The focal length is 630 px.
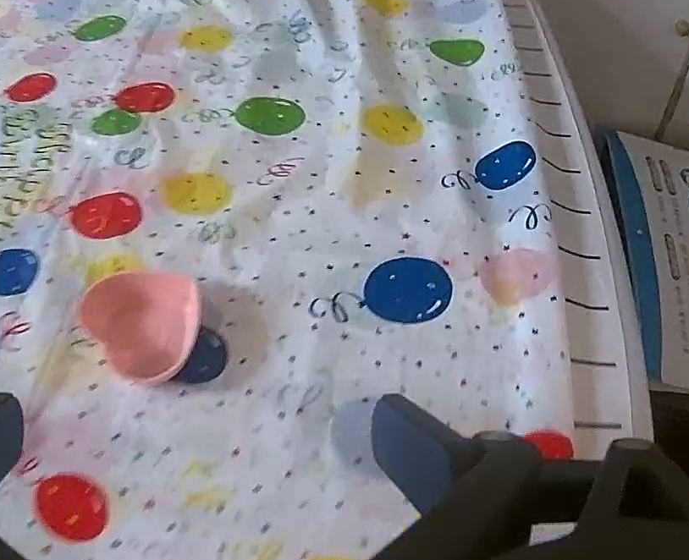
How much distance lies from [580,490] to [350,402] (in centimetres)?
25.2

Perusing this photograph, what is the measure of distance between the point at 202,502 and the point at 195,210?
0.196 meters

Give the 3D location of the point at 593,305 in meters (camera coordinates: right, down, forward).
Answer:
(0.157, 0.017, 0.373)

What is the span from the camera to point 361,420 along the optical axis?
329 millimetres

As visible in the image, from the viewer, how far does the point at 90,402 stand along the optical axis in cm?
32.6

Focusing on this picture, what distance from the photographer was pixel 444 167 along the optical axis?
0.434 m

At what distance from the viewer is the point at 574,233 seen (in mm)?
405

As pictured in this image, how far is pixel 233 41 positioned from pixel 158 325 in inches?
11.58

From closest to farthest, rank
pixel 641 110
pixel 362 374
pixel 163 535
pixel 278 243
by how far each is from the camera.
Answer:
pixel 163 535
pixel 362 374
pixel 278 243
pixel 641 110

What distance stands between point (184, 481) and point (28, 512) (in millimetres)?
86

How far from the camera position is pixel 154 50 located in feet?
1.700

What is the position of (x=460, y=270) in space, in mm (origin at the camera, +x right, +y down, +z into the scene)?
(72, -6, 385)

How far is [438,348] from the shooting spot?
35.5cm

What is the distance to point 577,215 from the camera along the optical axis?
416 mm

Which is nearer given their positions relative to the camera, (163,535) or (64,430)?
(163,535)

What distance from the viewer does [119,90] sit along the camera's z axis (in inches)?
19.08

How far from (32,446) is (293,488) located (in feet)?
0.474

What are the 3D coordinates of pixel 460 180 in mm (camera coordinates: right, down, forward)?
(81, -67, 426)

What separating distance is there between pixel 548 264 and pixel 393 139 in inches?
5.91

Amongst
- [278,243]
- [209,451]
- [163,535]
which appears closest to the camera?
[163,535]

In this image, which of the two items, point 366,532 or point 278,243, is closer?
point 366,532

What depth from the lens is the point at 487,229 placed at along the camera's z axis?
1.329 ft

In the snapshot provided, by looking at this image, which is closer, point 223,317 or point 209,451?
point 209,451
